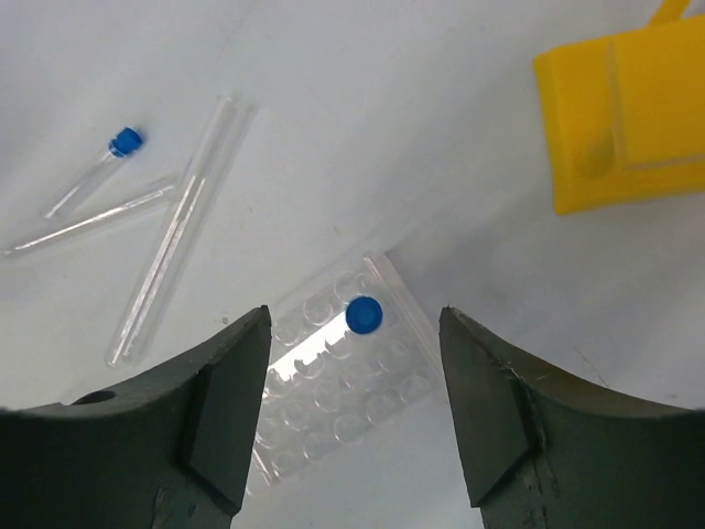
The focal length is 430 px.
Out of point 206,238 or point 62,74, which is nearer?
point 206,238

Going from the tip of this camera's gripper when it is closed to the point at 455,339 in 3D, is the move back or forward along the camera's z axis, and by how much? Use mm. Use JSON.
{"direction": "back", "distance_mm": 22}

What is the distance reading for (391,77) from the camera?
0.231 metres

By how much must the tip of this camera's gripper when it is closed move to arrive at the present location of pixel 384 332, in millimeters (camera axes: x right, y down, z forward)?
(16, 18, 81)

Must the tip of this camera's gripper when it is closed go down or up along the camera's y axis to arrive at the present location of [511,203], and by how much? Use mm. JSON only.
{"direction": "up", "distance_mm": 49}

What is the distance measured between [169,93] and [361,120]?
0.415ft

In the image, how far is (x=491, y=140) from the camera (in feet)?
0.715

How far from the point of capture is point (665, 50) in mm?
120

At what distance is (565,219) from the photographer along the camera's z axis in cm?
20.9

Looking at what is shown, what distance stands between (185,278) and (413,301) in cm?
13.9

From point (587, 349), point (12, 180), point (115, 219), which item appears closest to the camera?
point (587, 349)

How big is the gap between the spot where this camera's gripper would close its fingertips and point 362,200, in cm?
10.0

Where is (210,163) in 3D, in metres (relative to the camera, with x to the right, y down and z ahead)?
(-0.088, -0.062, 0.258)

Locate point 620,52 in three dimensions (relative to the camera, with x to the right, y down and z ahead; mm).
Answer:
(76, -62, 123)

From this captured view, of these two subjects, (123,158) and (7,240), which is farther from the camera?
(7,240)

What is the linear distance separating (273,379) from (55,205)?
0.193m

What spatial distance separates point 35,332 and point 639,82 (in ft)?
1.178

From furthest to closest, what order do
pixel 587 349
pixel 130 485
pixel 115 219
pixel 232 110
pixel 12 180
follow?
pixel 12 180 → pixel 115 219 → pixel 232 110 → pixel 587 349 → pixel 130 485

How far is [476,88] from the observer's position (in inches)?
8.66

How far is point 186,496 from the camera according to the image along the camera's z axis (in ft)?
0.259

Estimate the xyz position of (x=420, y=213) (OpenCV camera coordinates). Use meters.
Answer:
(0.033, -0.028, 0.227)

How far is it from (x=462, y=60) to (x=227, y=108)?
136 millimetres

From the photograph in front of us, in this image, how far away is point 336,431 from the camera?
237 millimetres

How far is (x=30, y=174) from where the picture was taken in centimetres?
29.3

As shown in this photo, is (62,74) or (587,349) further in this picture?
(62,74)

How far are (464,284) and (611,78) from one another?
116 millimetres

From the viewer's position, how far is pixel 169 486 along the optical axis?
0.235 feet
